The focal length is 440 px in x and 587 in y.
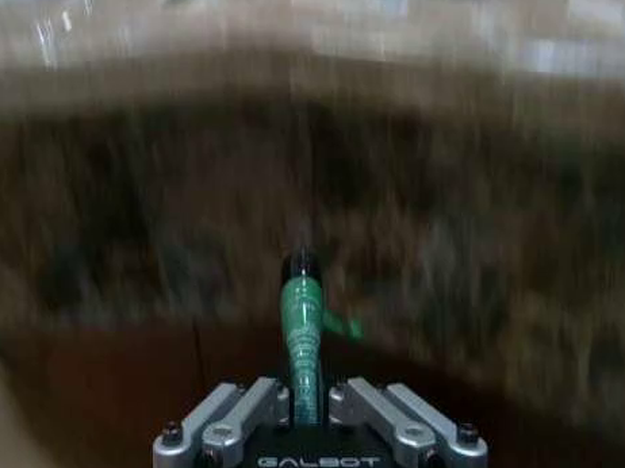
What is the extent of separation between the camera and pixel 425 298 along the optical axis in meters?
0.35

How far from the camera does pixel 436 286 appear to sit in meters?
0.34

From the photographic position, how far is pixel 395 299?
14.25 inches

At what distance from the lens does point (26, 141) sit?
310 mm

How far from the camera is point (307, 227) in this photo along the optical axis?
364 mm

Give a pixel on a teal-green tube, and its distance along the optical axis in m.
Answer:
(302,321), 0.220 m
